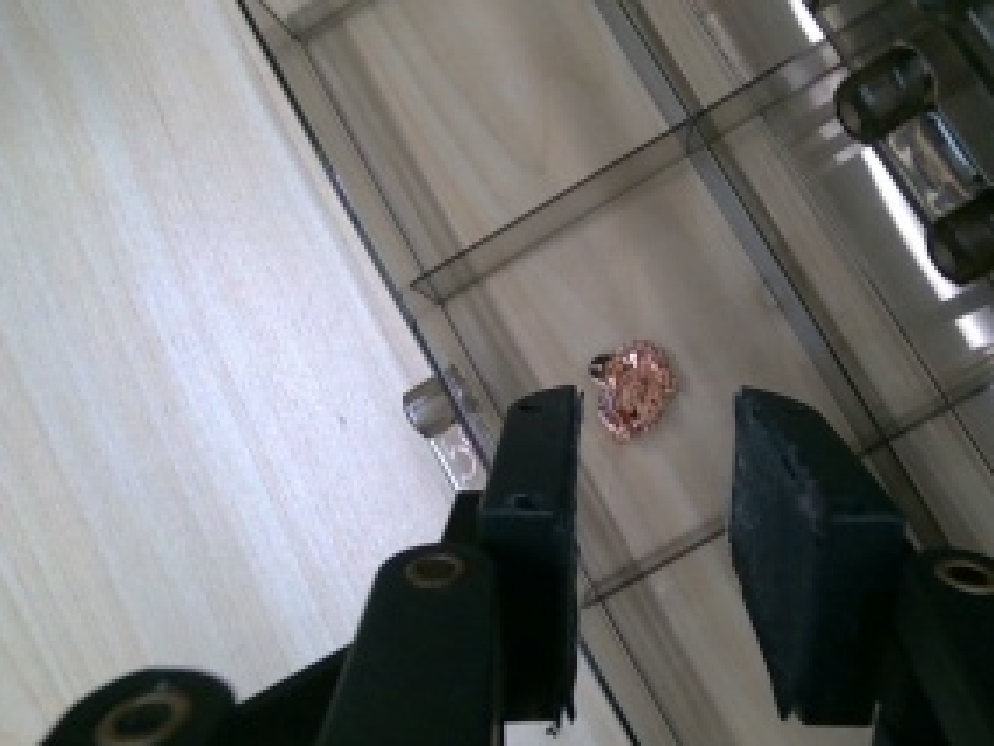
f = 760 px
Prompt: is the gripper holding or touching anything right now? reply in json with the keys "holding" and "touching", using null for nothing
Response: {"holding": null, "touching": null}

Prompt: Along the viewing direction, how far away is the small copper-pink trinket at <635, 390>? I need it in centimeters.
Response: 16

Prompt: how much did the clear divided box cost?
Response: can't tell from a photo

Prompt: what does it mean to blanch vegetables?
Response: boil them briefly, then cool in ice water

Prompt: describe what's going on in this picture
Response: a black two-fingered gripper is open above a clear box split into compartments, sitting on a pale wood-look surface. one compartment has a small shiny copper-pink trinket in it. the box has clear latch or hinge-like parts along its edges.

